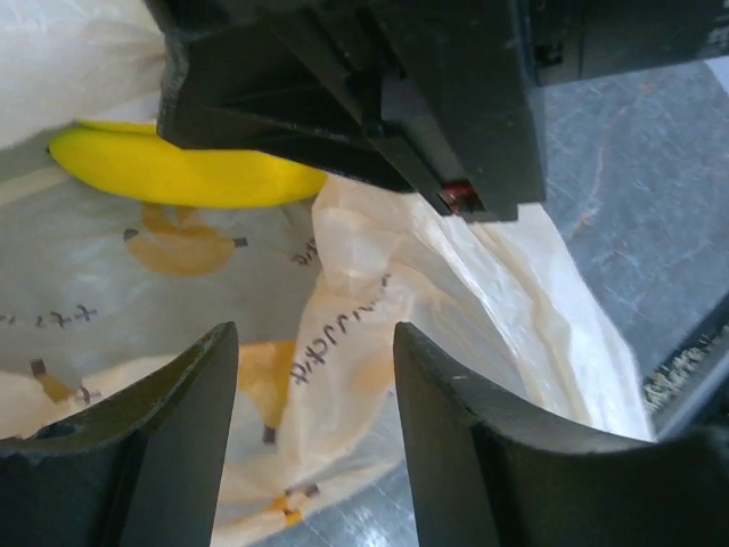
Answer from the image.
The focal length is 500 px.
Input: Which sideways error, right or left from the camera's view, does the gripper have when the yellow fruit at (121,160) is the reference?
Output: Right.
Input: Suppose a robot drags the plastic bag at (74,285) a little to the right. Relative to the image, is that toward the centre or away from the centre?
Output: Toward the centre.
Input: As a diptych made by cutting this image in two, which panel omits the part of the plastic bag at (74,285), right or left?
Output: Right.
